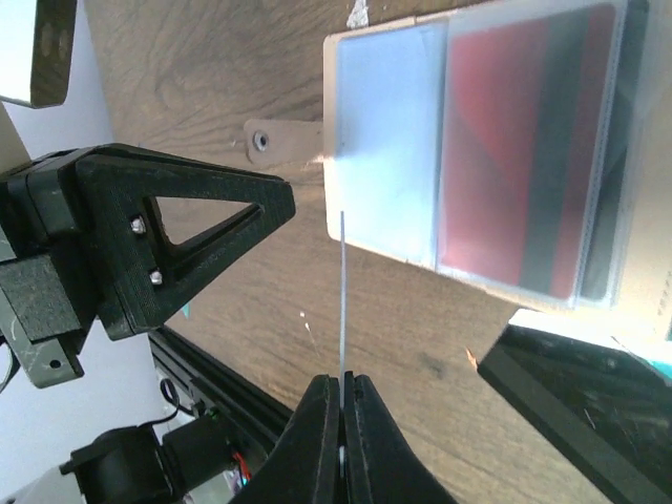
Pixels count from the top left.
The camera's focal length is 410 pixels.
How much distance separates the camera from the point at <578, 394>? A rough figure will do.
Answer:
15 cm
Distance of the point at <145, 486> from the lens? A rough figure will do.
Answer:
36 cm
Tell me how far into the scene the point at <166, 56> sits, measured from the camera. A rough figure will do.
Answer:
37 cm
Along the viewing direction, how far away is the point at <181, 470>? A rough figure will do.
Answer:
39 cm
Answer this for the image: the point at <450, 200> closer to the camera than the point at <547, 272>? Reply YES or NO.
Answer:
NO
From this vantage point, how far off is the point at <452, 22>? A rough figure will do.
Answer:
15 cm
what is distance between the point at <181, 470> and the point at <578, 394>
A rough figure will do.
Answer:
38 cm
